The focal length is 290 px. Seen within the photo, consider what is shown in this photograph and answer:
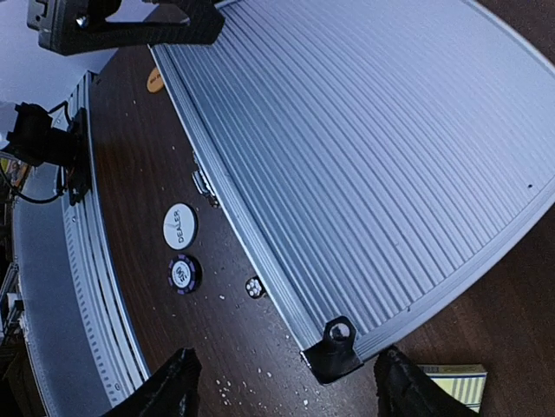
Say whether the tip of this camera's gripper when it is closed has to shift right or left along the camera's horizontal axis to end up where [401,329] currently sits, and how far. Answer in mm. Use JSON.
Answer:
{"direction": "right", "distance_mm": 37}

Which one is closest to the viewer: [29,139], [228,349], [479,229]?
[479,229]

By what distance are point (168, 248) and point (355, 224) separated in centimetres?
25.2

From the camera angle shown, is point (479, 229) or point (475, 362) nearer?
point (479, 229)

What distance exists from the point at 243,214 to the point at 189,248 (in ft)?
0.659

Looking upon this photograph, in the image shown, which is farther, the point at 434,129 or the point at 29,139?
the point at 29,139

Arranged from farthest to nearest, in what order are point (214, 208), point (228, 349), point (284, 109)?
point (214, 208), point (228, 349), point (284, 109)

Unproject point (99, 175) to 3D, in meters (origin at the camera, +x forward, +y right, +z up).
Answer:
(0.397, -0.284, 0.048)

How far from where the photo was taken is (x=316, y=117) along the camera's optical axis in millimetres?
117

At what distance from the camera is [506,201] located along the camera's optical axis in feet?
0.302

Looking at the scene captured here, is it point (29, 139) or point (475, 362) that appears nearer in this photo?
point (475, 362)

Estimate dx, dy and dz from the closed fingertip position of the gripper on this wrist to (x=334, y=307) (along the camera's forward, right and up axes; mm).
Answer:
(1, 16, 21)

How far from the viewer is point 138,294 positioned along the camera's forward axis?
1.035ft

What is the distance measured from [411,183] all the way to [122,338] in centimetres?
38.3

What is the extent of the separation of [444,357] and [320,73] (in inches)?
8.00

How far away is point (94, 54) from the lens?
0.488 m

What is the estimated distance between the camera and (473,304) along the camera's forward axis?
0.559 feet

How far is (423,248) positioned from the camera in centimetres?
9.3

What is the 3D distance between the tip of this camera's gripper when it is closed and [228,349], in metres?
0.184

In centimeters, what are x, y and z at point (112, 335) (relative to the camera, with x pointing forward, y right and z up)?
(33.2, -23.3, -17.7)

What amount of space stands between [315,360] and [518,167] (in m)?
0.111

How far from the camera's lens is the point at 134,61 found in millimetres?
412

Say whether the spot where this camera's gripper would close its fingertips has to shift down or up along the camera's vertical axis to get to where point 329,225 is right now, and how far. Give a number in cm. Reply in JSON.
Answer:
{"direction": "up", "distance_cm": 4.8}

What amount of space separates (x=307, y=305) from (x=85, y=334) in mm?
450

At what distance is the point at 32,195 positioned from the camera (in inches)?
22.18

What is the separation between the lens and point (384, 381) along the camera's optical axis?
0.266ft

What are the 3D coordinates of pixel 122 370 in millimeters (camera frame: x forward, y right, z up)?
(316, -215, -221)
